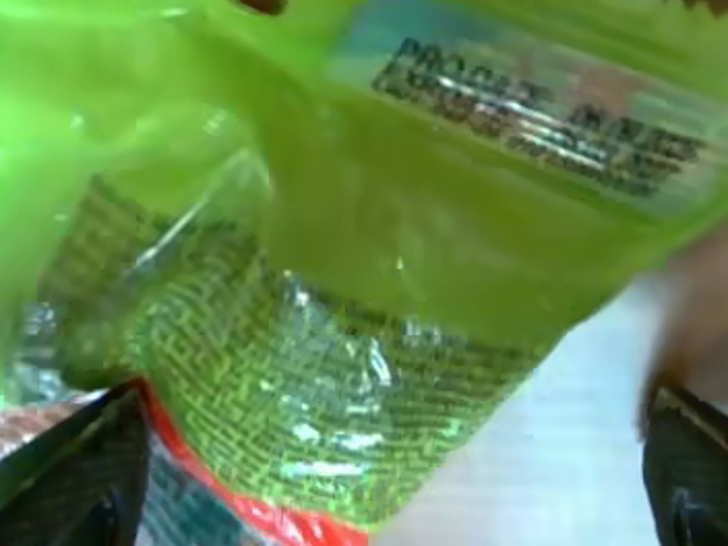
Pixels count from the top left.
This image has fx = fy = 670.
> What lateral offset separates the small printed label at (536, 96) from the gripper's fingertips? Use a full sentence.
The TCP must translate sideways to align with the small printed label at (536, 96), by 0.6 in right.
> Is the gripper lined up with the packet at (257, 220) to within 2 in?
yes
